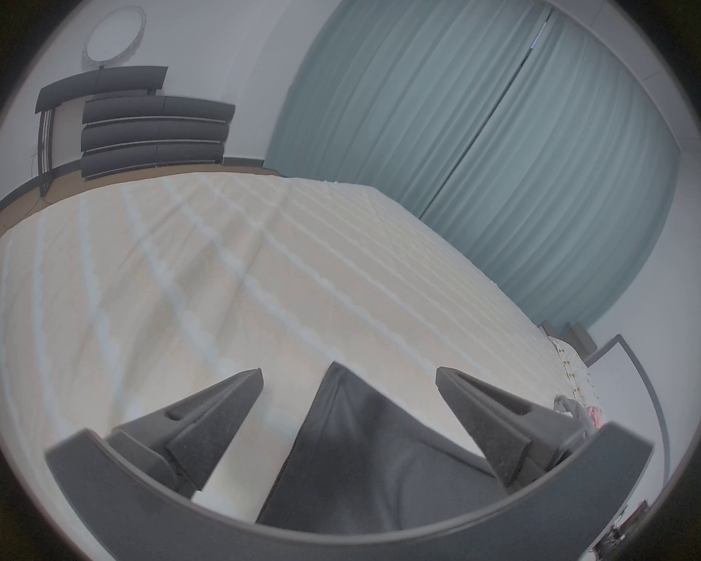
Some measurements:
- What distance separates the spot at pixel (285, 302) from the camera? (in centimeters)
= 20.0
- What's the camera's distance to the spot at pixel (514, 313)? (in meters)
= 0.728
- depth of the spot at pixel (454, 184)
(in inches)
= 42.4
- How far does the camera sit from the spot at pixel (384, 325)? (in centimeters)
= 24.9
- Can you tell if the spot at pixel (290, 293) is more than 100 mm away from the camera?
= Yes
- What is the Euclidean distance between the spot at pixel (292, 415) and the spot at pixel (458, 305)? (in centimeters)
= 43.0
